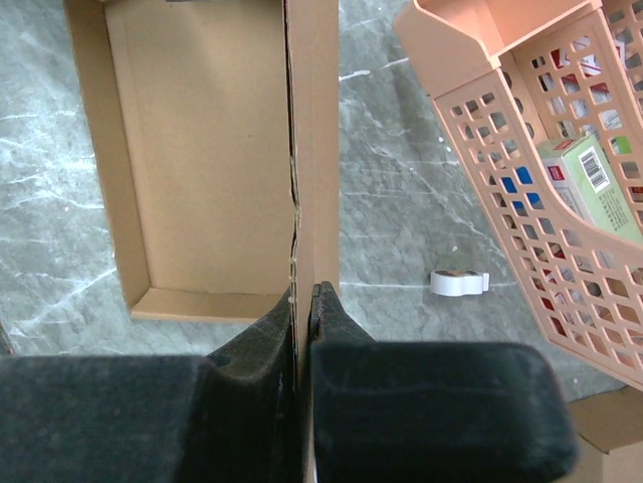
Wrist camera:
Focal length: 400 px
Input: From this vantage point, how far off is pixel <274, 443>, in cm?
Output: I'd estimate 6.1 cm.
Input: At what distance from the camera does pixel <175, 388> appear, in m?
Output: That's 0.032 m.
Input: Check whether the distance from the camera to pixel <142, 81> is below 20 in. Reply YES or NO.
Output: YES.
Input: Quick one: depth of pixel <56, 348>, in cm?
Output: 28.8 cm from the camera.
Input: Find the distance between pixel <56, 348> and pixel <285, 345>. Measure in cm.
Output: roughly 28.4 cm
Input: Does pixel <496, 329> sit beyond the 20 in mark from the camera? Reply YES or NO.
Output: NO.
